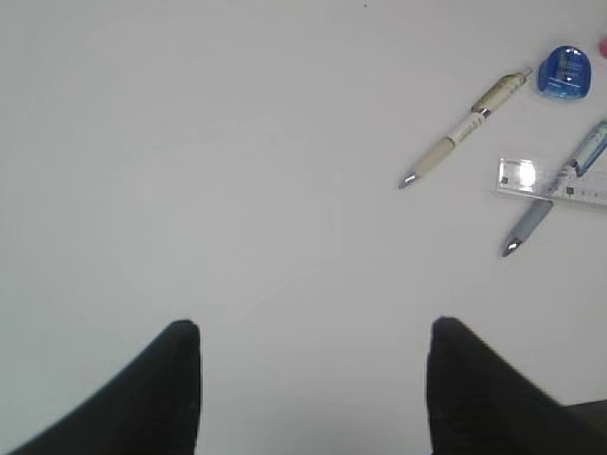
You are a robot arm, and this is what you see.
Relative to the camera, pixel <388, 450> sits at a depth of 405 millimetres.
Along the camera's viewing axis, pixel <178, 184> is 438 millimetres out.
From where the picture was taken, pixel <231, 20> is about 470 millimetres away.
In camera coordinates, pixel <320, 78> has a depth of 462 millimetres.
In this image, the depth of pixel <147, 125> is roughly 447 millimetres.
Judging by eye, pixel <506, 99> is 464 millimetres from the camera.
